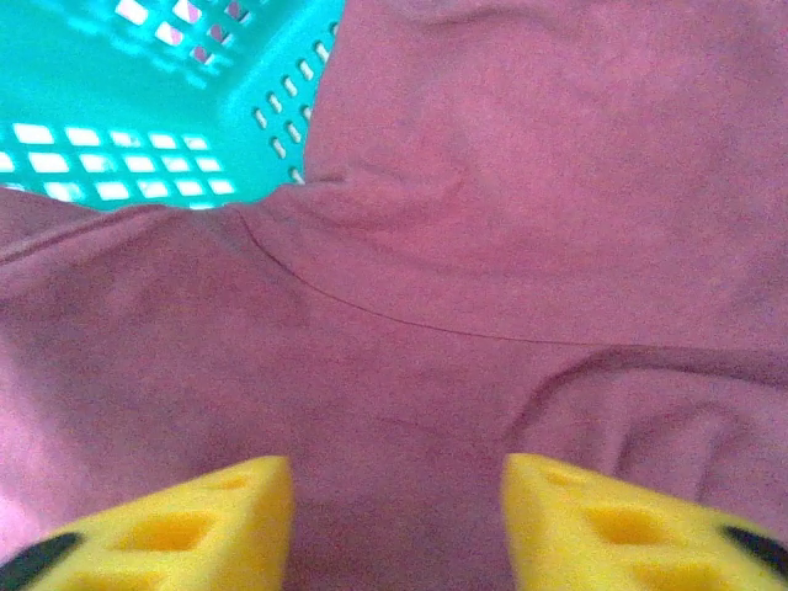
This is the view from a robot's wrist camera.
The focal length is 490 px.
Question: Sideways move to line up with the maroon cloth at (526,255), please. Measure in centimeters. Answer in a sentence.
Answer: Centering the tool tip on the maroon cloth at (526,255) calls for a sideways translation of 4.0 centimeters right.

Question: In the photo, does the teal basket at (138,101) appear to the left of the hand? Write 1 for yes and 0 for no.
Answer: 1

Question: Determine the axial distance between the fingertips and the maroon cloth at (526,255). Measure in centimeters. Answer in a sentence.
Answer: The forward offset of the maroon cloth at (526,255) from the gripper's fingertips along the gripper's pointing direction is 7.0 centimeters.

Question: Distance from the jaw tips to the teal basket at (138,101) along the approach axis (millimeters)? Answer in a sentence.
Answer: The remaining forward travel before the fingers are even with the teal basket at (138,101) is 114 millimeters.

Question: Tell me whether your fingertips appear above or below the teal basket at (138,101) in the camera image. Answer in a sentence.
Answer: The fingertips appear below the teal basket at (138,101) in the camera image.

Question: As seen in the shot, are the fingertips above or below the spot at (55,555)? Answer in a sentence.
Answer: In the shot, the fingertips are above the spot at (55,555).

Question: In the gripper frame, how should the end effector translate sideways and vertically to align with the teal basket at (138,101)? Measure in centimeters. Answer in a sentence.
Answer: The alignment correction needed for the teal basket at (138,101) in the tool frame is 9.0 centimeters left and 6.0 centimeters up.

